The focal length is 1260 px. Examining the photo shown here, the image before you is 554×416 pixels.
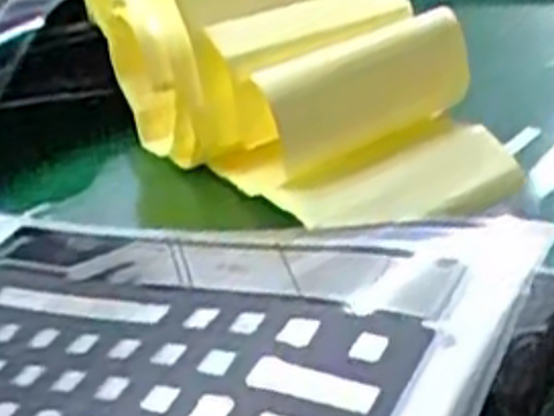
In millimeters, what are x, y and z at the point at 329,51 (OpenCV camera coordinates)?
(20, -58, 475)

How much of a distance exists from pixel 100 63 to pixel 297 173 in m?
0.13

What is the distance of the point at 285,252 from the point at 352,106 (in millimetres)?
77

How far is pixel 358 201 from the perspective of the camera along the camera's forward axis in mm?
456

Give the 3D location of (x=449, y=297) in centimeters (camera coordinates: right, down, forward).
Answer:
(5.1, 2.6, 37.0)

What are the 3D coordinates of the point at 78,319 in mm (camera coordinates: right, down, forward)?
(-67, 38, 426)

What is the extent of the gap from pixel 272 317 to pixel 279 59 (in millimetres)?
123

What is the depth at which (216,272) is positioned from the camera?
1.372ft

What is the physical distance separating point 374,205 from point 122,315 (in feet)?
0.33

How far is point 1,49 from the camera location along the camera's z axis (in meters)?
0.56

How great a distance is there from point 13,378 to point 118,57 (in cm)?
15.6

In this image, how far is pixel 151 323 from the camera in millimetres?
409

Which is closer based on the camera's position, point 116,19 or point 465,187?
point 465,187

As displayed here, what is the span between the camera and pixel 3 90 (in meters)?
0.55

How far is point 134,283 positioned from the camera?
433mm

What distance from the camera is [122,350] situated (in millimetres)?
399

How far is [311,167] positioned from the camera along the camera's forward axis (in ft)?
1.55

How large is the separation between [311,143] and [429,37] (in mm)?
59

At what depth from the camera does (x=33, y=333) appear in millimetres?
427
